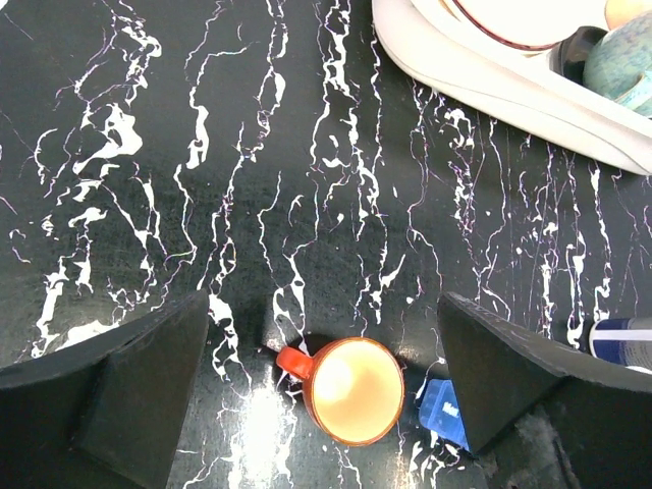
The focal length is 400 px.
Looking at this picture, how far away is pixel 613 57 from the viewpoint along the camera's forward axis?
41.2 cm

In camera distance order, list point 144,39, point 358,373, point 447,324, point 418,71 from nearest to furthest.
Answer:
point 447,324 < point 358,373 < point 144,39 < point 418,71

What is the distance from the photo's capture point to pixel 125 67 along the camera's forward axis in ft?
0.954

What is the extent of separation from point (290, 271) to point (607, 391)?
25.3 centimetres

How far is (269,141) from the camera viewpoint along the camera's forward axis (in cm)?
31.8

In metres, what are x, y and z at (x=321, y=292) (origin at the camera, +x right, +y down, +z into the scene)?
(-0.005, 0.034, 0.308)

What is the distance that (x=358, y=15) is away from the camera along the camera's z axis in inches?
14.80

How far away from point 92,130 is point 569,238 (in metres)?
0.447

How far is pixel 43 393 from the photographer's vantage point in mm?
62

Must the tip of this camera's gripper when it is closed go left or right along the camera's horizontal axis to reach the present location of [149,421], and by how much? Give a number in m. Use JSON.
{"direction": "left", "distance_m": 0.043}

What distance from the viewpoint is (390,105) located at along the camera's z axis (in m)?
0.367

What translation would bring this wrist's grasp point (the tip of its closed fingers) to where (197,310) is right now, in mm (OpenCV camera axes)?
(-42, 2, -15)

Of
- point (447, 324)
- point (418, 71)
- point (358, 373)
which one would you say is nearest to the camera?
point (447, 324)

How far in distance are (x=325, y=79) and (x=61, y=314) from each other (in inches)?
10.67

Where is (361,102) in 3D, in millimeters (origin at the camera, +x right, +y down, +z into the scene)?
(30, -131, 356)

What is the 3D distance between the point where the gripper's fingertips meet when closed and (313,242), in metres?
0.167

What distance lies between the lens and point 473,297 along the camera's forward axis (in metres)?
0.356

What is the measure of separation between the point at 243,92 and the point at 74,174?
139 millimetres

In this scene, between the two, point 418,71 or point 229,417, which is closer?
point 229,417

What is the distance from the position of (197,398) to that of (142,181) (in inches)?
6.08

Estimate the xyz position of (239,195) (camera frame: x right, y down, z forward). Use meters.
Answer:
(-0.066, -0.040, 0.301)

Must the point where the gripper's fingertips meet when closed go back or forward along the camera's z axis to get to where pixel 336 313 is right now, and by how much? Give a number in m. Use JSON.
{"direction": "forward", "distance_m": 0.160}

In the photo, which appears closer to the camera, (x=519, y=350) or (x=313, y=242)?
(x=519, y=350)

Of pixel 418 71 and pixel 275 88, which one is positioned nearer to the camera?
pixel 275 88

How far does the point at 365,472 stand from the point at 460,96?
338 millimetres

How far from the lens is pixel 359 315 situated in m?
0.315

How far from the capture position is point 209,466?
258 mm
